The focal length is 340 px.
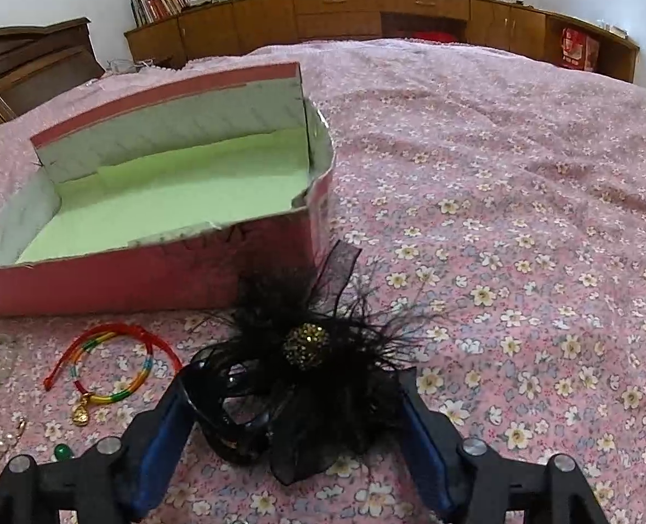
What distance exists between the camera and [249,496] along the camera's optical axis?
0.307 ft

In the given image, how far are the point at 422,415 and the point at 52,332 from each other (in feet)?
0.67

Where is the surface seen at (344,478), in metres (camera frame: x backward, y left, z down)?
(-0.097, -0.009, 0.073)

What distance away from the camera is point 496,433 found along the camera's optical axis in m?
0.10

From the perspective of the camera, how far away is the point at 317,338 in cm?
9.6

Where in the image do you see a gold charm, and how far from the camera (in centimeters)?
(80, 413), 11.7 centimeters

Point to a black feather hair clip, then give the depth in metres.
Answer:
(305, 351), 0.095 metres

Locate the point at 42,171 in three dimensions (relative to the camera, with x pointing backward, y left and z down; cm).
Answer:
(-24.5, 27.8, -10.2)

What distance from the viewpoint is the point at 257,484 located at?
0.10 m

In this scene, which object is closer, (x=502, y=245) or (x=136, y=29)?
(x=502, y=245)

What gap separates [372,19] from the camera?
168.1cm

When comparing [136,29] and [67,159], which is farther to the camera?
[136,29]

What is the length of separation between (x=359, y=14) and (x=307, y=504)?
226.7 centimetres

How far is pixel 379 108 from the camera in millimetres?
320

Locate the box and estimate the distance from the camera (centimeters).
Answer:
[113, 285], 14.0 centimeters

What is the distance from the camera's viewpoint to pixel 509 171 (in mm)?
211

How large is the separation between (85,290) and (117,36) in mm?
2386

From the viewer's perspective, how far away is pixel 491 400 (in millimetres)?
110

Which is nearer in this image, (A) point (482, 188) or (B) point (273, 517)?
(B) point (273, 517)

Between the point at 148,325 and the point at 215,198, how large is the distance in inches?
4.51
